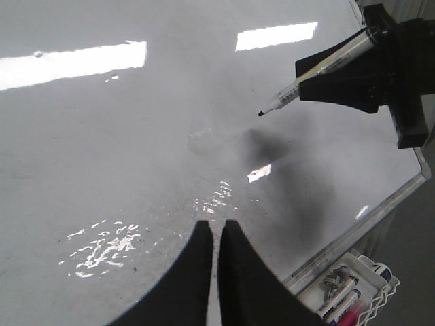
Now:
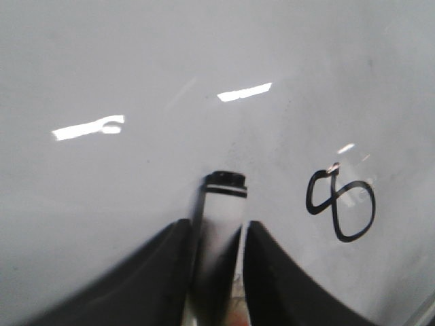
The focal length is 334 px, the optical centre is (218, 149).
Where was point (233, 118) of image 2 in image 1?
[189, 115]
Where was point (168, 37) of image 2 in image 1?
[158, 90]
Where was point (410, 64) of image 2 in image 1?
[278, 88]
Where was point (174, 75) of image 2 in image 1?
[162, 101]
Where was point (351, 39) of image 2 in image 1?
[237, 81]
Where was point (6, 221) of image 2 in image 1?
[120, 148]
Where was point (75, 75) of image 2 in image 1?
[131, 104]
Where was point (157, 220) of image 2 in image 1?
[167, 153]
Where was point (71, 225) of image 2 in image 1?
[138, 151]
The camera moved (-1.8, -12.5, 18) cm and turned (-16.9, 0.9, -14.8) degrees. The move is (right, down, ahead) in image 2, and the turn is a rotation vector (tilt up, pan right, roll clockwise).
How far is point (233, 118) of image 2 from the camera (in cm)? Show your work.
Same point in image 1: (189, 115)
Lens distortion: small
Without the rotation = (189, 115) rotated by (16.9, -0.9, 14.8) degrees = (205, 2)
Parallax in y = 2 - 118 = -116 px
Pixels from centre = 2 - 149 = -147 px
Depth = (focal length × move down - pixels from centre × move ahead) / parallax = (334 × (-12.5) - (-147) × 18) / (-116) = (-4175 - (-2646)) / (-116) = -1529 / (-116) = 13.2 cm
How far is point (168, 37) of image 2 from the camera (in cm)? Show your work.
Same point in image 1: (158, 90)
Lens distortion: small
Without the rotation = (158, 90) rotated by (16.9, -0.9, 14.8) degrees = (178, -36)
Parallax in y = -36 - 37 = -73 px
Pixels from centre = -36 - 149 = -185 px
Depth = (focal length × move down - pixels from centre × move ahead) / parallax = (334 × (-12.5) - (-185) × 18) / (-73) = (-4175 - (-3330)) / (-73) = -845 / (-73) = 11.6 cm
